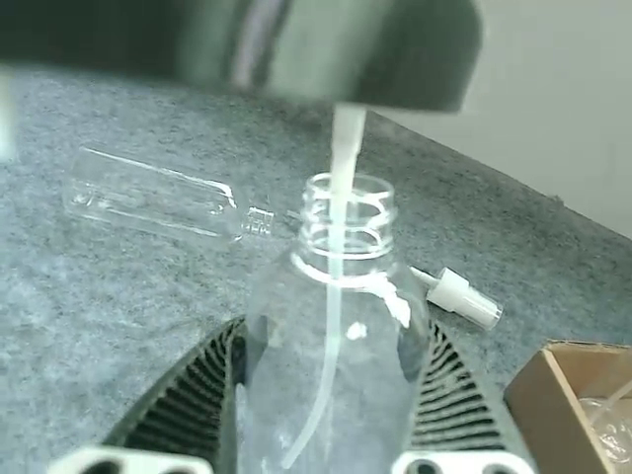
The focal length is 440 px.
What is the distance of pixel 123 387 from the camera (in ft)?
0.632

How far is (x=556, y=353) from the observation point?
217 millimetres

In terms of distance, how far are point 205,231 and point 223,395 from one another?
0.190m

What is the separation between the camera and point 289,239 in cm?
28.8

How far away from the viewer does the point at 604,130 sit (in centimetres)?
37.1

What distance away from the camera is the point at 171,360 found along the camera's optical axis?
0.676 ft

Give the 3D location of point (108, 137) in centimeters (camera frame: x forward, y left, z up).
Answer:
(32.2, 15.8, 7.2)

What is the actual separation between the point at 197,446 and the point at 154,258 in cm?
18.6

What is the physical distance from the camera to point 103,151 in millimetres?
308

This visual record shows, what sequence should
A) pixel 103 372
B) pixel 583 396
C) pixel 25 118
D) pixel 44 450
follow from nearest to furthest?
pixel 44 450 < pixel 103 372 < pixel 583 396 < pixel 25 118

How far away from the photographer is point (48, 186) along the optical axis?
271mm

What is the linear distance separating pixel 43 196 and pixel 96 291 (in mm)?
83

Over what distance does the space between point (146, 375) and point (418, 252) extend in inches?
7.46

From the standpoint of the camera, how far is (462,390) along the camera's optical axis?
93 mm

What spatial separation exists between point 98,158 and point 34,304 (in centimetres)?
12.5

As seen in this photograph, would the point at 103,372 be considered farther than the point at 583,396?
No

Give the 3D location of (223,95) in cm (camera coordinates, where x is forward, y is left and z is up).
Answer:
(41.3, 9.6, 13.2)

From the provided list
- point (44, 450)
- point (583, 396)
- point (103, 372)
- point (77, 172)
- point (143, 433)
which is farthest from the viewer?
point (77, 172)

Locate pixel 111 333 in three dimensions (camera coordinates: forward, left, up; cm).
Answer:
(20.9, 10.1, -4.5)

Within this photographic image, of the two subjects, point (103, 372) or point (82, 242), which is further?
point (82, 242)

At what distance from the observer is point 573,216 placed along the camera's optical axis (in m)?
0.398

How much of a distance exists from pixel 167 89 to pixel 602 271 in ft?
1.284
